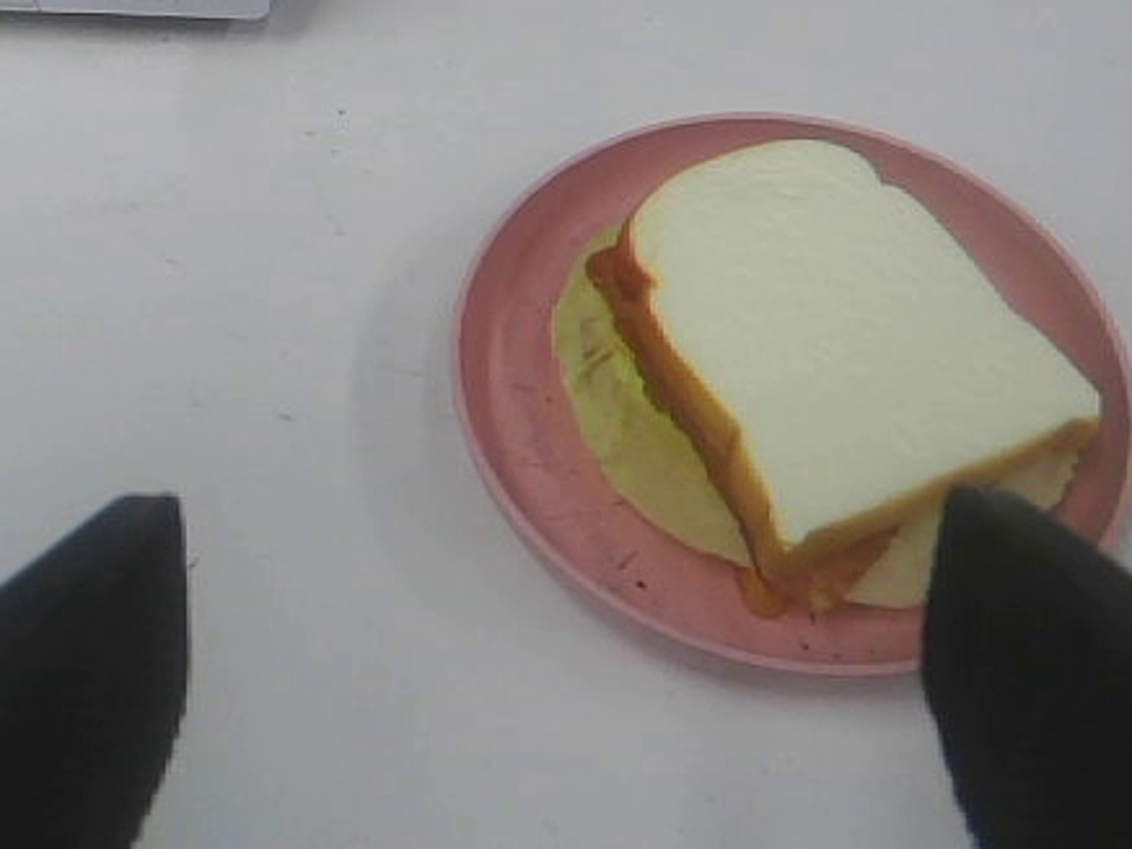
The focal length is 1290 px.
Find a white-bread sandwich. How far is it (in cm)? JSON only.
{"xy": [845, 368], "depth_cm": 36.8}
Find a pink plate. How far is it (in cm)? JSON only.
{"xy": [540, 467], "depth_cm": 39.7}
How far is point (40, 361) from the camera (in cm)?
43.0
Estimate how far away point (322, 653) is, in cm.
36.5
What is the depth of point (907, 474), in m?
0.35
